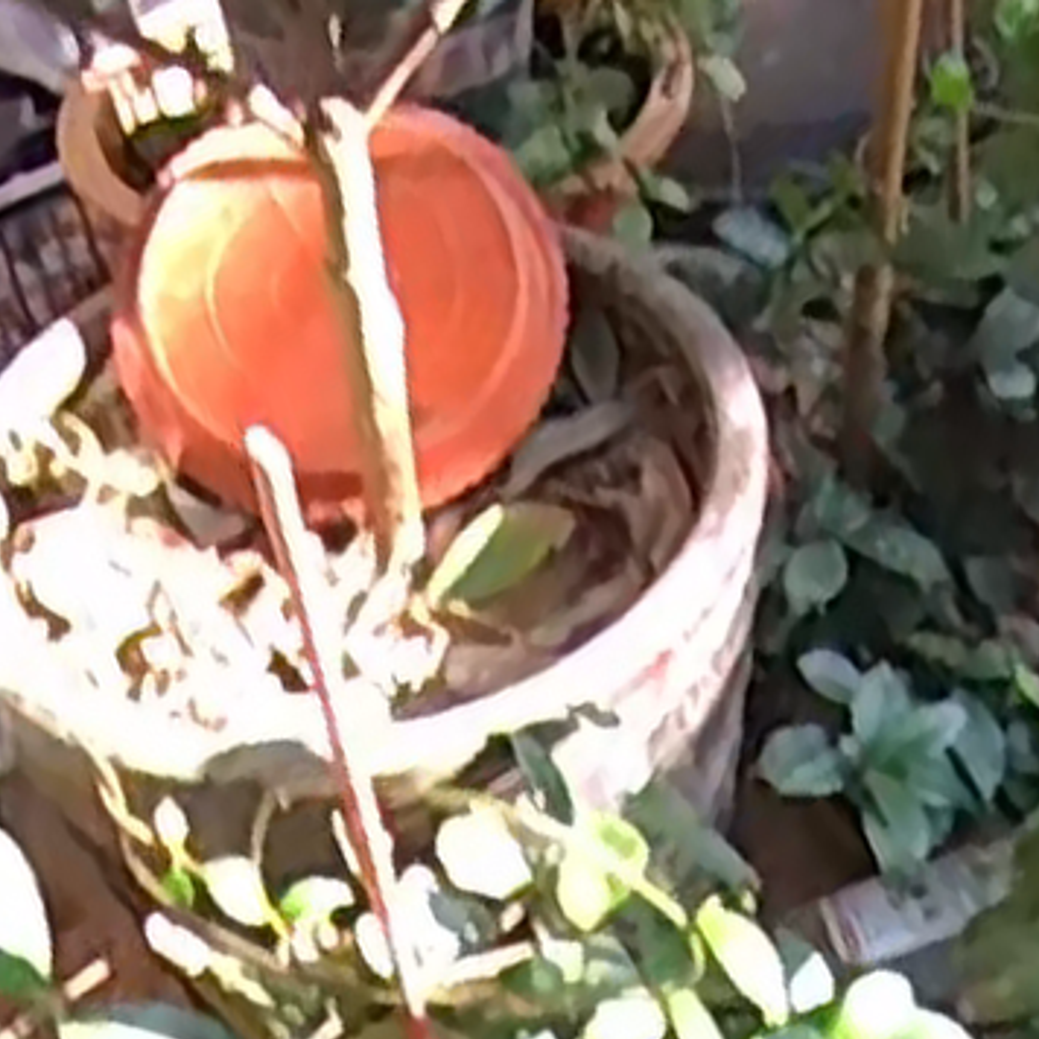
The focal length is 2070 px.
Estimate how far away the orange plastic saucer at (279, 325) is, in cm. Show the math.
Opposite edges: (115, 314), (569, 311)
Physical span ≈ 19.0 cm
Apparent span = √((569 - 115)² + (314 - 311)²) = 454 px
Depth = focal length · physical span / apparent span = 2070 · 19.0 / 454 = 86.6 cm
